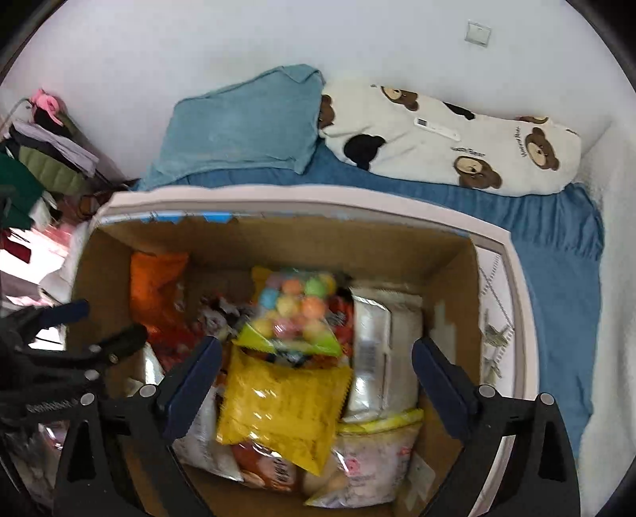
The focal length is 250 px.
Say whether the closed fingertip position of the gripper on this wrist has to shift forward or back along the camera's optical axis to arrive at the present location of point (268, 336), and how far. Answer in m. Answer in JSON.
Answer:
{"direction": "forward", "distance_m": 0.056}

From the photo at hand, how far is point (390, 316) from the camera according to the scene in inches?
7.64

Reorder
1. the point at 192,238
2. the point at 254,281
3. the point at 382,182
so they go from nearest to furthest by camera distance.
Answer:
the point at 192,238, the point at 254,281, the point at 382,182

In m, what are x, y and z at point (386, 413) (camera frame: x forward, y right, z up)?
(0.175, 0.058, -0.120)

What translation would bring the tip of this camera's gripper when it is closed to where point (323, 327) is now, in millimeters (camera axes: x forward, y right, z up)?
(52, 3, -7)

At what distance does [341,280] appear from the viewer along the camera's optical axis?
0.777 feet

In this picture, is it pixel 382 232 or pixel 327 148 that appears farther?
pixel 327 148

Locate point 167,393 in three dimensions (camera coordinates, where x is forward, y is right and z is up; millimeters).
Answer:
(62, -50, -41)

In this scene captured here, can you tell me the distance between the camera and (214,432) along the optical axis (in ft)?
0.58

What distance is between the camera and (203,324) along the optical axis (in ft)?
0.75

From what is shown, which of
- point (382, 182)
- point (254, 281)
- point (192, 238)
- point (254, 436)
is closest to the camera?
point (254, 436)

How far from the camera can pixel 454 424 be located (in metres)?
0.06

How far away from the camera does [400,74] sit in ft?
2.20

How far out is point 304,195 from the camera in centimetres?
31.3

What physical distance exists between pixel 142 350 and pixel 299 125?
84.4 centimetres

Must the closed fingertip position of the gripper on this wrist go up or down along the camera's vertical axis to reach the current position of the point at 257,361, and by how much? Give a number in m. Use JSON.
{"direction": "down", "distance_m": 0.036}

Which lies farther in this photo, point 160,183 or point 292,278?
point 160,183

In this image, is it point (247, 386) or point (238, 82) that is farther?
point (238, 82)

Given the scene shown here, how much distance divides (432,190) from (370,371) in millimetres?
705

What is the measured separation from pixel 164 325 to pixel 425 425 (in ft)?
0.93

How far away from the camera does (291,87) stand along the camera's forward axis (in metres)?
0.75

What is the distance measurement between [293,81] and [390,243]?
922mm

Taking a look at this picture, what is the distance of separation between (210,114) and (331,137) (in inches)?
22.23

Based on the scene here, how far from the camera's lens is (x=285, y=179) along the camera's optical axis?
0.80 meters

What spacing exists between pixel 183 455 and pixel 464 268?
1.040 feet

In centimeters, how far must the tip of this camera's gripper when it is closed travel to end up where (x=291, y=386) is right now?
6.2

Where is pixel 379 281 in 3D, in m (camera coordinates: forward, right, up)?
(0.243, 0.063, -0.012)
